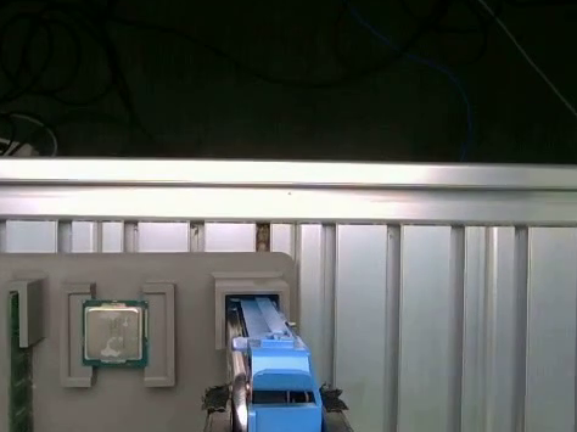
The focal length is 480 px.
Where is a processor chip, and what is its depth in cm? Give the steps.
Position in the image: (113, 324)
Edges: (114, 301), (114, 364)
Size in the image = 364 - 301 = 63 px
True size ≈ 3.6 cm
Depth = focal length * true size / size in the image = 480 * 3.6 / 63 = 27.4 cm
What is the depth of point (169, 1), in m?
1.105
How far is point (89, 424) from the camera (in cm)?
28.2
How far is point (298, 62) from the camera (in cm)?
111.5
